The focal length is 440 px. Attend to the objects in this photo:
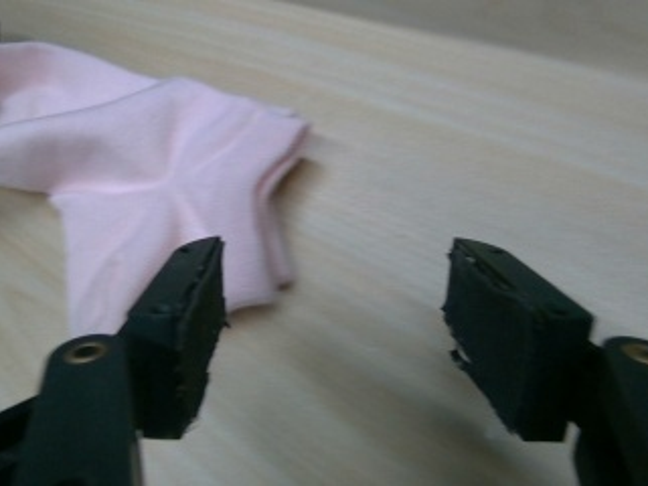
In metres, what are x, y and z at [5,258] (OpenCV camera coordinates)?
(-0.125, 0.006, 0.163)

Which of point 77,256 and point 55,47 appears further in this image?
point 55,47

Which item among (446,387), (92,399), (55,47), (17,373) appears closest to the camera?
(92,399)

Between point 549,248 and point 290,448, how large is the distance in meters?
0.088

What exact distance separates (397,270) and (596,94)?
83mm

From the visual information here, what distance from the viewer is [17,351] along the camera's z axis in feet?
0.474

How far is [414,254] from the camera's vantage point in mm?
131

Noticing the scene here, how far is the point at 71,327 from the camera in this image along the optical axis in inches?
5.17

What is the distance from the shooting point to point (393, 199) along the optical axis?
0.139m

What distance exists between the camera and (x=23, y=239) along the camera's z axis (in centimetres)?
16.5

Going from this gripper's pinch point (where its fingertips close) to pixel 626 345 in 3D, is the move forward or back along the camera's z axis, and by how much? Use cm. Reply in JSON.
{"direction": "back", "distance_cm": 4.5}

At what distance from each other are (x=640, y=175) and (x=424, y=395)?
86mm

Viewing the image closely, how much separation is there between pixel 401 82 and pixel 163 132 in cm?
8.7

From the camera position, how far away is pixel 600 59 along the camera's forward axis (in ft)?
0.475

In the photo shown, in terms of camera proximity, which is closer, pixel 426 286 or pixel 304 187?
pixel 426 286

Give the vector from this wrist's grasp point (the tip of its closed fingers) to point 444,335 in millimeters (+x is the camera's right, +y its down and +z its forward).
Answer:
(30, 18, 6)

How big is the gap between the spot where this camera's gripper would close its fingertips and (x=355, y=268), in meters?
0.021

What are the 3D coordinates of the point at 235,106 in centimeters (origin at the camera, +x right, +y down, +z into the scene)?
(-3.0, -4.7, 14.9)

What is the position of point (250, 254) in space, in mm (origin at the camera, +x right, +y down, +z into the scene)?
(-22, 3, 130)

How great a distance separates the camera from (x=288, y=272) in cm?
13.6

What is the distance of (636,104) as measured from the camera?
0.445 feet

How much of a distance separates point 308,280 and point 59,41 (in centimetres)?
19.7

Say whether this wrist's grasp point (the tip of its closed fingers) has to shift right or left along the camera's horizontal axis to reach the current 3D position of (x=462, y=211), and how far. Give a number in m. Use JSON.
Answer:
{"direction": "right", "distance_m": 0.039}

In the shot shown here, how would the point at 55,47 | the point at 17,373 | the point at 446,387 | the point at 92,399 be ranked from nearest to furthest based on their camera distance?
the point at 92,399
the point at 446,387
the point at 17,373
the point at 55,47

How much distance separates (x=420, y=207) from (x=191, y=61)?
123 mm

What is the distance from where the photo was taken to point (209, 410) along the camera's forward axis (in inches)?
4.84

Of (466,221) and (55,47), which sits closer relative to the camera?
(466,221)
